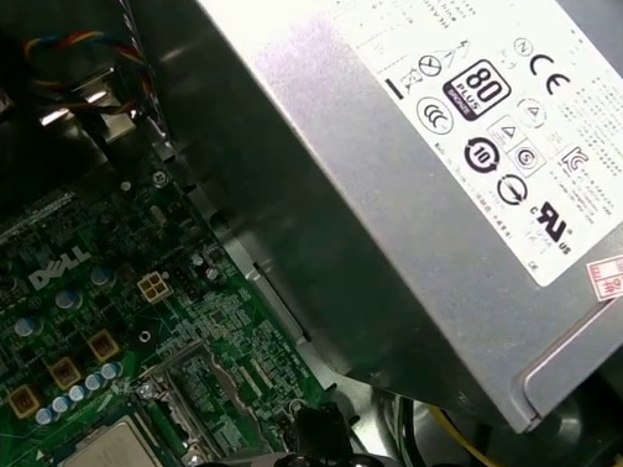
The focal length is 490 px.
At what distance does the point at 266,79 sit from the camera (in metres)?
0.088

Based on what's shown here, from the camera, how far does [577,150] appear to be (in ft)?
0.309

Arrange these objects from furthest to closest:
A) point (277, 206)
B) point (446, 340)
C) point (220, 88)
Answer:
point (277, 206)
point (220, 88)
point (446, 340)

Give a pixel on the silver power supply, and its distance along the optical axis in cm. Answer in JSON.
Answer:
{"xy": [451, 142], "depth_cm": 9.0}

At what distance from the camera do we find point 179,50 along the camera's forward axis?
0.392 ft

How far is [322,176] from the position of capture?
8.8 centimetres

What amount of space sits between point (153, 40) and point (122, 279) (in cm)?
11.1

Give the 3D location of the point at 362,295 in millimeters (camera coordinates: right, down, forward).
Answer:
(11, 14, 110)

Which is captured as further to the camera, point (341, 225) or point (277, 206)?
point (277, 206)

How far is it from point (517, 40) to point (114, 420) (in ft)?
0.636

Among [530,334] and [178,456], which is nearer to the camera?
[530,334]

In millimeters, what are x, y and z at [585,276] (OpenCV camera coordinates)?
(49, 8, 89)

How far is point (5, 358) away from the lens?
19.7cm

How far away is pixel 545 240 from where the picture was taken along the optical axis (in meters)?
0.089

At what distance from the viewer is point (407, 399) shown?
0.209 metres

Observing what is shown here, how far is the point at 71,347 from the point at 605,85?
20.6 centimetres

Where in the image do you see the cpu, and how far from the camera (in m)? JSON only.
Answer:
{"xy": [111, 466], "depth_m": 0.190}

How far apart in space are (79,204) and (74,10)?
9.5 cm

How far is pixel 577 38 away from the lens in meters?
0.100
